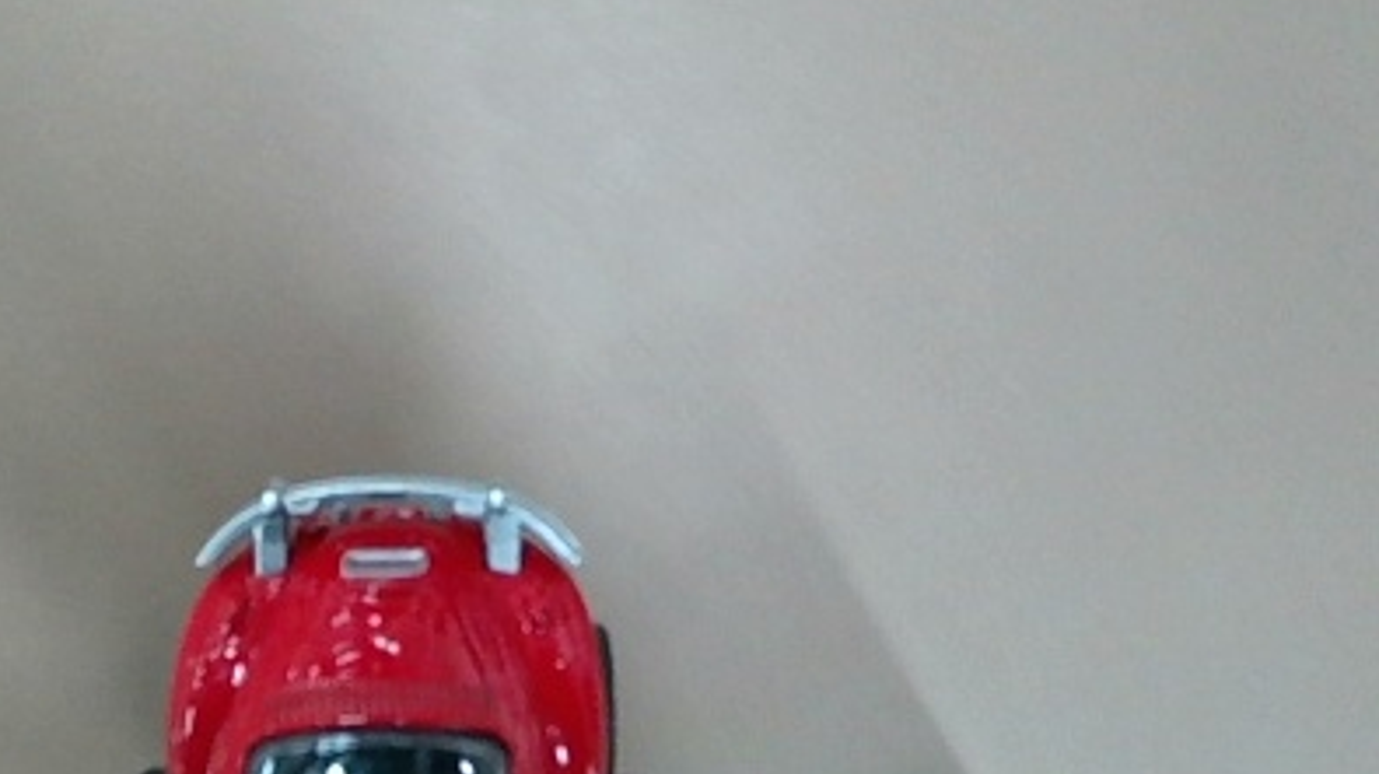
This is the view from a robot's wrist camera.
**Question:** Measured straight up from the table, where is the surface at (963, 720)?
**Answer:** 0.0 cm

